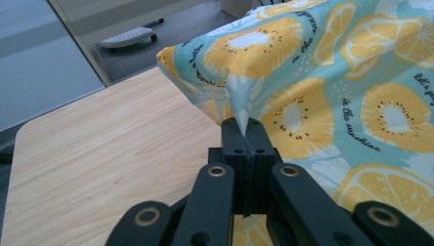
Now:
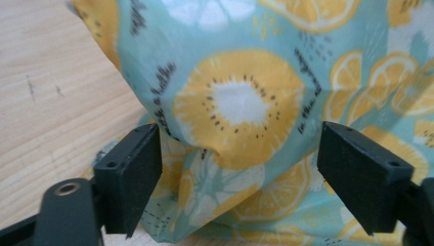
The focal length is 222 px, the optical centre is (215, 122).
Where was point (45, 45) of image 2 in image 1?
[156, 170]
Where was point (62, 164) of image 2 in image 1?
out of view
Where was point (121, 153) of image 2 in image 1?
on the gripper
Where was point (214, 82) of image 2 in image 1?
moved
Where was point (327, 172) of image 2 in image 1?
on the gripper
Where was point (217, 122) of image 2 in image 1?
moved
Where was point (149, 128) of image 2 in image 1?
on the gripper
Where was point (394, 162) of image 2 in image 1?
on the gripper
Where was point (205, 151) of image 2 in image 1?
moved
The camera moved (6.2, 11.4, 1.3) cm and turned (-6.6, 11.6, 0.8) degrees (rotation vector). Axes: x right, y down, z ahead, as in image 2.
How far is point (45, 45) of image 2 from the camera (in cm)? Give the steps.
In image 1: (156, 170)
Lens distortion: small
Corrected for the turn = (156, 170) rotated by (6.6, -11.6, -0.8) degrees = (107, 148)
Parallax in y = 148 − 45 = 103 px
Pixels from centre = 148 − 122 = 26 px
Depth = (focal length × move down − pixels from centre × move ahead) ÷ parallax = (222 × 11.4 − 26 × 1.3) ÷ 103 = (2530.8 − 33.8) ÷ 103 = 2497 ÷ 103 = 24.2 cm
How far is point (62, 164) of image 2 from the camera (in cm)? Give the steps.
In image 1: out of view, so can't triangulate
Depth by eye ≈ 16.3 cm
